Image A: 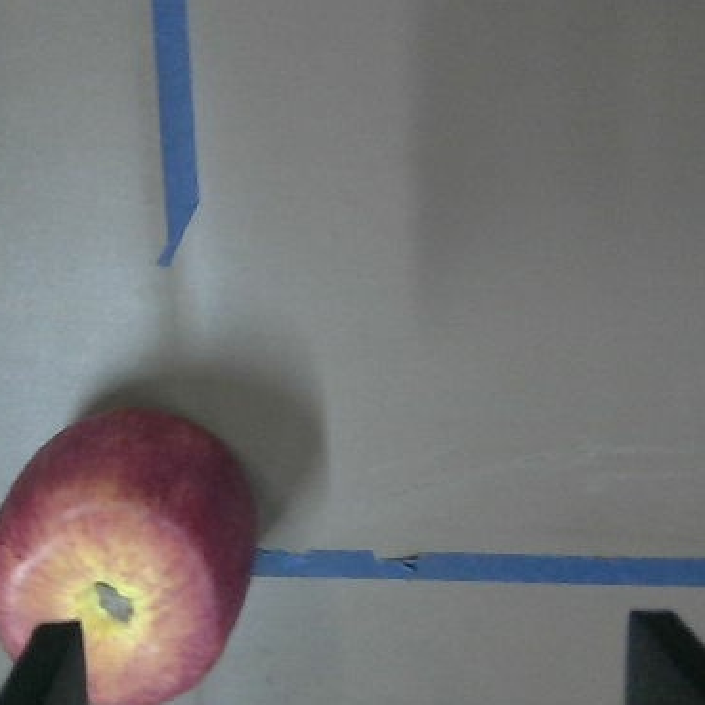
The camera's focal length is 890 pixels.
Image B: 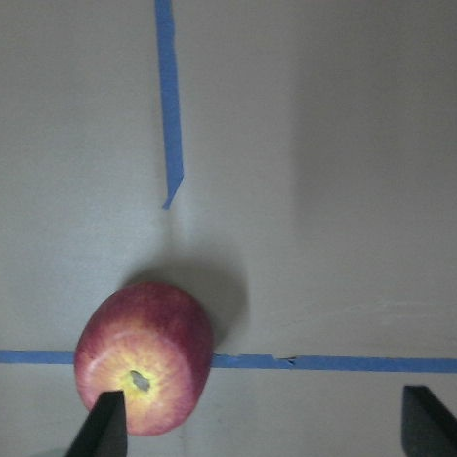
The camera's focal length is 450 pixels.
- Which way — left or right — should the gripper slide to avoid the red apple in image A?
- Right.
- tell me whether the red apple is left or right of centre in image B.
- Left.
